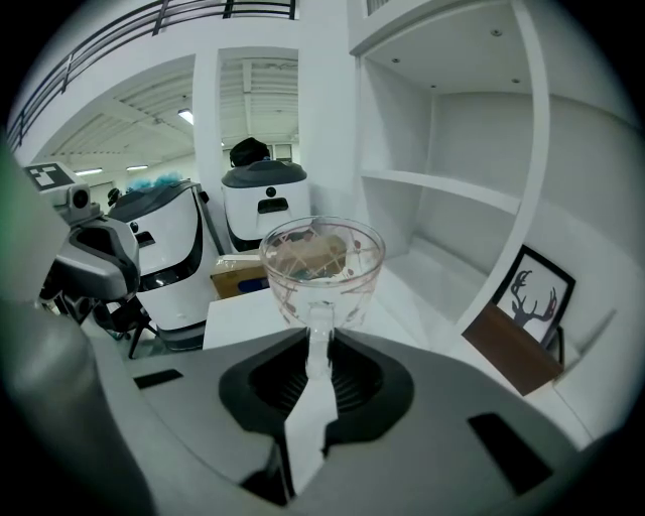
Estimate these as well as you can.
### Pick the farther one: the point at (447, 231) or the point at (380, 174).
The point at (447, 231)

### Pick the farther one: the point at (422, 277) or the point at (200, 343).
The point at (200, 343)

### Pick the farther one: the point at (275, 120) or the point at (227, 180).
The point at (275, 120)

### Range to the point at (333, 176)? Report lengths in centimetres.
83.6 centimeters

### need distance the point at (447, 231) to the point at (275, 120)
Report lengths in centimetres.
469.7 centimeters

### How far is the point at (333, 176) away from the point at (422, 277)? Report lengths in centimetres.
73.8 centimeters

